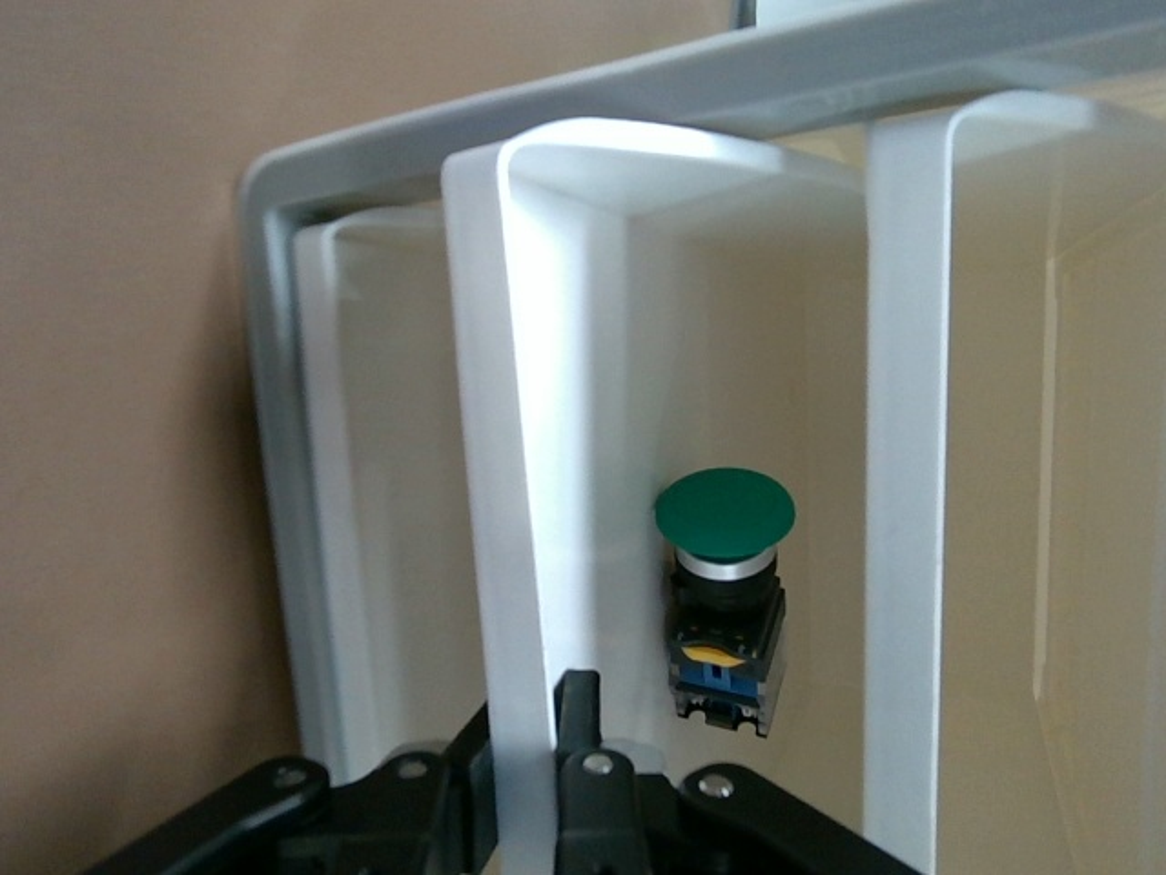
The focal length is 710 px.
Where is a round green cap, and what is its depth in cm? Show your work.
Location: (718, 511)
Endpoints: (656, 513), (795, 513)
Size in pixels = 795 - 656 = 139 px
Physical size: about 3.9 cm
Distance = focal length * physical size / size in pixels = 710 * 3.9 / 139 = 19.9 cm
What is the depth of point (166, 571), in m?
0.165
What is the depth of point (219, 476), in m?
0.176
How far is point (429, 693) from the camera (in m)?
0.212
